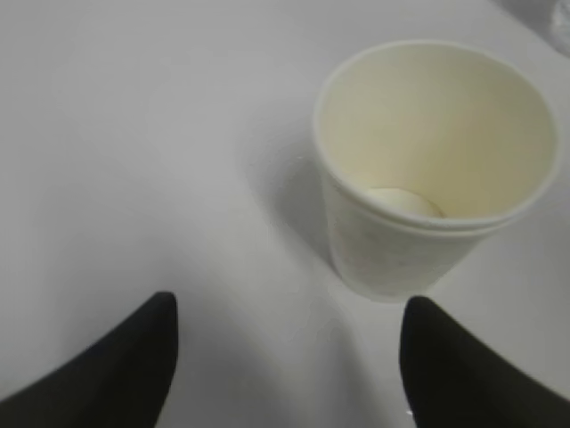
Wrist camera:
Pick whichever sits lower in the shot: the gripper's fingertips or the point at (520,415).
the point at (520,415)
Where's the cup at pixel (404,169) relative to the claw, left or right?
right
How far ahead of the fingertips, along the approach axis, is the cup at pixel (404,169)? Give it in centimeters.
approx. 9 centimeters
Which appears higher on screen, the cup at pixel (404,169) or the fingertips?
the cup at pixel (404,169)
